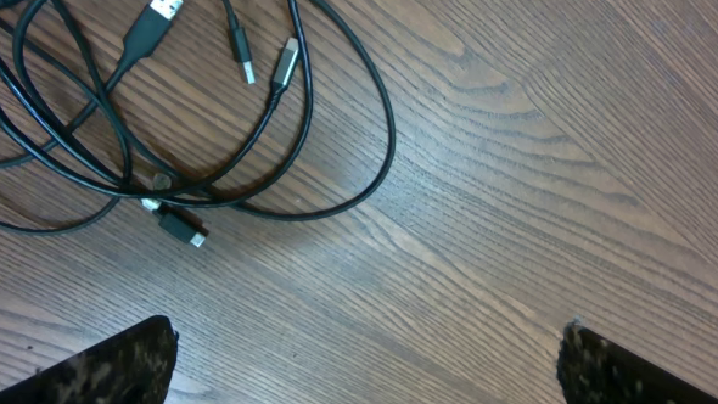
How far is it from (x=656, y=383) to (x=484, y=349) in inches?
10.02

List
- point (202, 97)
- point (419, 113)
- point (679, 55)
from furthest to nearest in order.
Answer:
1. point (679, 55)
2. point (419, 113)
3. point (202, 97)

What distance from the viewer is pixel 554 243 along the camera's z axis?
0.29 m

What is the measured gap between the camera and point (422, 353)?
291 mm

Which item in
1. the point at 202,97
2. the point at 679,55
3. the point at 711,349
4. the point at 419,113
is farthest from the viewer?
the point at 711,349

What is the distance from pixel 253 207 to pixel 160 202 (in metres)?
0.05

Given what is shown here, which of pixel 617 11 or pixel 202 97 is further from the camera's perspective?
pixel 617 11

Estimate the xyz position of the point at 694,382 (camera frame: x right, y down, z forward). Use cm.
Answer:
(30.4, 16.4, 34.5)

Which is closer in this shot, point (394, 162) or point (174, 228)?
point (174, 228)

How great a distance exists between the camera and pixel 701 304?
1.084 ft

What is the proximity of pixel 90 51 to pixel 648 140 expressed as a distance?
14.89 inches

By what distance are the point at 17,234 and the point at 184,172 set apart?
0.323 ft

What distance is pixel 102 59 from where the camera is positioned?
223 mm

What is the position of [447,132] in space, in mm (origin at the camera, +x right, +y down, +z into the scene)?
(59, -47, 264)

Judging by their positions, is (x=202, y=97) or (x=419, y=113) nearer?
(x=202, y=97)

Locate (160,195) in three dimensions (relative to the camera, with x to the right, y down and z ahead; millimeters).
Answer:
(-114, -4, 229)

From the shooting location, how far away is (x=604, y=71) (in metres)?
0.28

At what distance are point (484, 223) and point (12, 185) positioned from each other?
291 millimetres

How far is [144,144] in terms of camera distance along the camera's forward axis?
234 millimetres

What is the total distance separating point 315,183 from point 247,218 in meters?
0.05

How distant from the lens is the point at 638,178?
29.7 centimetres

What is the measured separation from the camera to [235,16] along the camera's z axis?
0.715 ft

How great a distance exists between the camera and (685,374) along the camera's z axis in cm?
34.1
